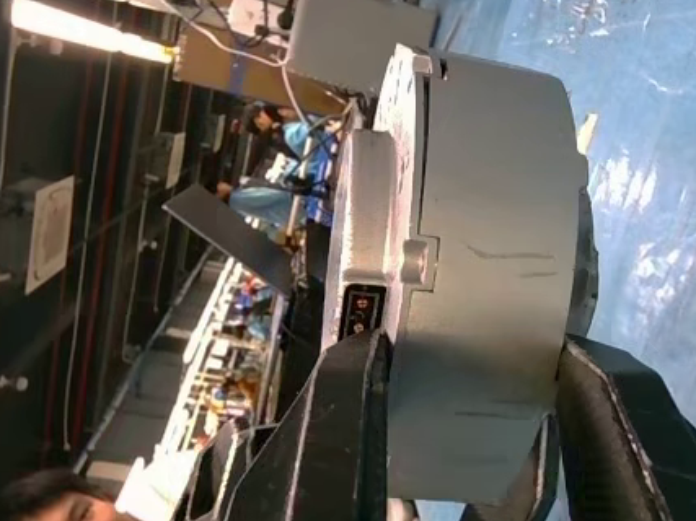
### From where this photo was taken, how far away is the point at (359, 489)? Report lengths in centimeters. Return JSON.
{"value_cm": 6.3}

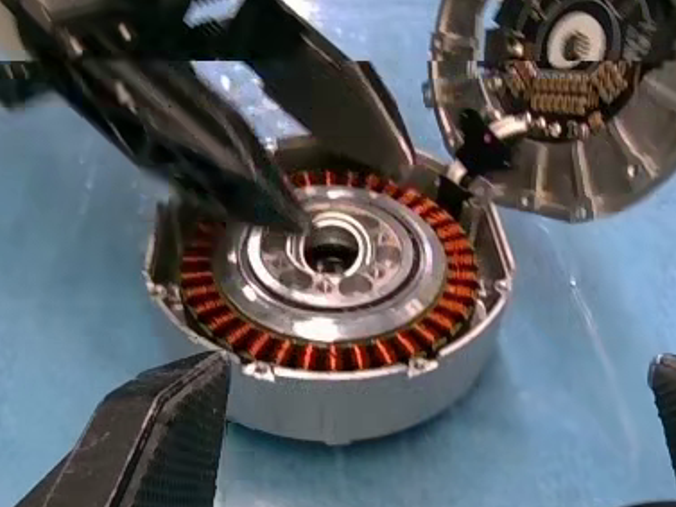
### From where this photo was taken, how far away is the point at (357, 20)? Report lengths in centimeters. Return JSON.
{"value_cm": 35.9}

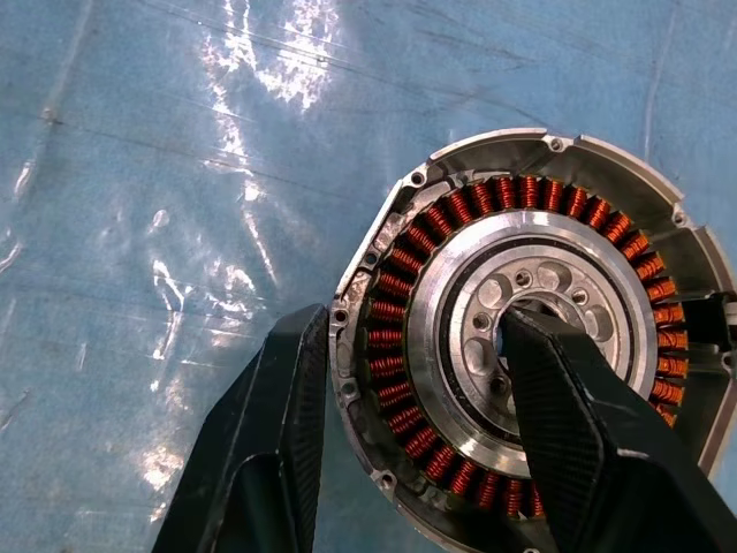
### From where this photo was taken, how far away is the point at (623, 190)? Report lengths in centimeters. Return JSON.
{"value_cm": 11.1}

